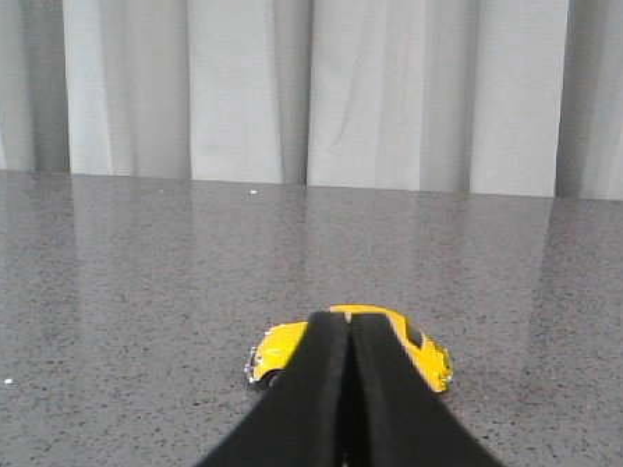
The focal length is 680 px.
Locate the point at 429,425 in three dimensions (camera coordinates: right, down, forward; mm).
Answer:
(14, 22, 80)

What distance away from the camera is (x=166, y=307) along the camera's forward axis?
47.0cm

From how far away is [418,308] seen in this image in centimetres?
47.7

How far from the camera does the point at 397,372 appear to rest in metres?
0.092

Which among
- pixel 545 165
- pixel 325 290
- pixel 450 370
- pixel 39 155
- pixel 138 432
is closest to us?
pixel 138 432

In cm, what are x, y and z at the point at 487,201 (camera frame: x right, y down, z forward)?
(19.0, -3.5, 73.2)

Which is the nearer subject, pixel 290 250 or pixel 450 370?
pixel 450 370

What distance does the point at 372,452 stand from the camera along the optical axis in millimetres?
76

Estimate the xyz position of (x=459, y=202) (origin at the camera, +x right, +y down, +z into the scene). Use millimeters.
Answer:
(157, -33, 723)

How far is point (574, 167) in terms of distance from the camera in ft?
2.522

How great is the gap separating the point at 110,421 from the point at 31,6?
1.928ft

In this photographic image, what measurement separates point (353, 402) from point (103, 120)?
727 millimetres

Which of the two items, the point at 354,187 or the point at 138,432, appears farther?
the point at 354,187

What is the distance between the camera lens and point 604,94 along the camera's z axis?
2.384ft

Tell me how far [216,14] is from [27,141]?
0.901 feet

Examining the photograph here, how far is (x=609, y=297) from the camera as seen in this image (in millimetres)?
507

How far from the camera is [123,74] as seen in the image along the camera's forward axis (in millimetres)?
763

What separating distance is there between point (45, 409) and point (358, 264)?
0.870 feet

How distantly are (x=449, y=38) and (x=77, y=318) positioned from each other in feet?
1.580

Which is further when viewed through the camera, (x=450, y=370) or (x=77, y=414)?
(x=450, y=370)

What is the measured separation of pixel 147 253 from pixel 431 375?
286 mm

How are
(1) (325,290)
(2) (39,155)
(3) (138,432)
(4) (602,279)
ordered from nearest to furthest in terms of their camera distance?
(3) (138,432)
(1) (325,290)
(4) (602,279)
(2) (39,155)

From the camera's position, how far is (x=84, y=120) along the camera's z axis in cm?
77.6
